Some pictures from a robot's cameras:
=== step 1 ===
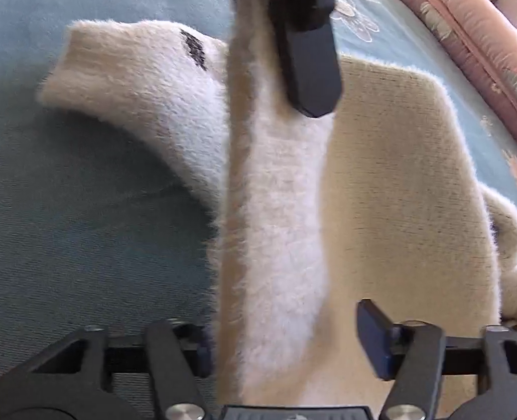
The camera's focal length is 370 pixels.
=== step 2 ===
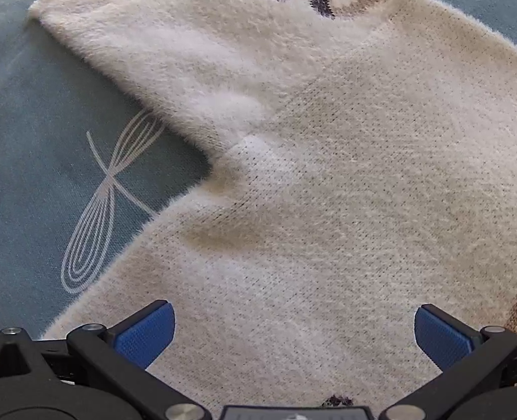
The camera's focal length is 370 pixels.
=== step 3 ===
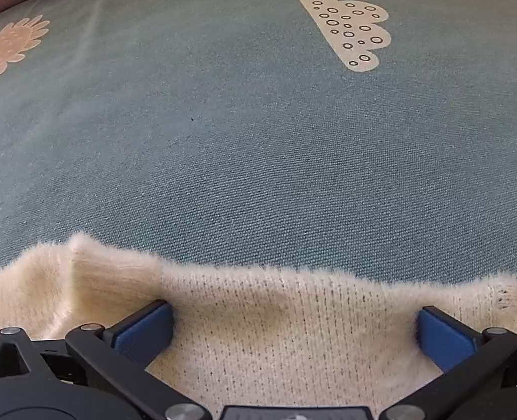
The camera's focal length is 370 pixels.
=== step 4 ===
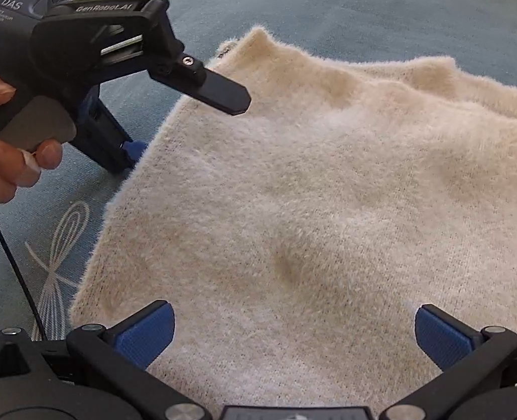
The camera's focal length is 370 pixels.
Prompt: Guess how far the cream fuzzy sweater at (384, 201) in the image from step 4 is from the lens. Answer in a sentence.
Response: The cream fuzzy sweater at (384, 201) in the image from step 4 appears at a camera distance of 201 mm.

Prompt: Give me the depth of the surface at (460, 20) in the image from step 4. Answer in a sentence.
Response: The z-distance from the camera to the surface at (460, 20) in the image from step 4 is 330 mm.

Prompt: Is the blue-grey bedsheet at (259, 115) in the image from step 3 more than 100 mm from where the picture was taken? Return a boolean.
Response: True

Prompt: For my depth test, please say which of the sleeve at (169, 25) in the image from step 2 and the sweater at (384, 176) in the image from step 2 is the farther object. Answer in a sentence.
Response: Comparing the sleeve at (169, 25) in the image from step 2 with the sweater at (384, 176) in the image from step 2, the object at greater depth is the sleeve.

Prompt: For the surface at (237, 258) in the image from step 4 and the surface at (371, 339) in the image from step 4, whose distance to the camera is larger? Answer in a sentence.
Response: Checking the surface at (237, 258) in the image from step 4 against the surface at (371, 339) in the image from step 4, the farther from the camera turns out to be the surface at (237, 258) in the image from step 4.

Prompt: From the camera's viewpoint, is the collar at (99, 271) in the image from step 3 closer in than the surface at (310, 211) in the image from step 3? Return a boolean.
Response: True

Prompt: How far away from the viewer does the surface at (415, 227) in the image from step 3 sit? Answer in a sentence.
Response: Looking through the camera, the surface at (415, 227) in the image from step 3 is about 160 mm away.

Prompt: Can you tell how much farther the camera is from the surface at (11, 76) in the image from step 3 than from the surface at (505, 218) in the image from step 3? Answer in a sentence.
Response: From the camera, the surface at (11, 76) in the image from step 3 is more distant than the surface at (505, 218) in the image from step 3 by 131 mm.

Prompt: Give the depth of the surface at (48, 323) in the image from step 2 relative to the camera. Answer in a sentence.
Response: In camera coordinates, the surface at (48, 323) in the image from step 2 has a depth of 216 mm.

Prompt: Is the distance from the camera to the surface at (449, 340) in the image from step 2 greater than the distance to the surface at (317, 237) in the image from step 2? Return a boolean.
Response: False

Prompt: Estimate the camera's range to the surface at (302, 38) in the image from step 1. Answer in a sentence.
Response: Relative to the camera, the surface at (302, 38) in the image from step 1 sits at a depth of 117 mm.

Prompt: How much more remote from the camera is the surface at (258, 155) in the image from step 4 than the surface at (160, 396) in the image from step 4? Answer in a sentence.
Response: The range offset of the surface at (258, 155) in the image from step 4 beyond the surface at (160, 396) in the image from step 4 is 178 mm.

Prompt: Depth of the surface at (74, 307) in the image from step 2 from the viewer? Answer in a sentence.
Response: The surface at (74, 307) in the image from step 2 has a depth from the camera of 202 mm.

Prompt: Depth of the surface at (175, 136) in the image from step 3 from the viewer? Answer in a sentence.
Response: The distance from the camera to the surface at (175, 136) in the image from step 3 is 207 mm.

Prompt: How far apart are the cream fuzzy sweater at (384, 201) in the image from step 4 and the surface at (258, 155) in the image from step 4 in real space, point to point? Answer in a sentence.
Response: The Euclidean distance from the cream fuzzy sweater at (384, 201) in the image from step 4 to the surface at (258, 155) in the image from step 4 measures 87 mm.

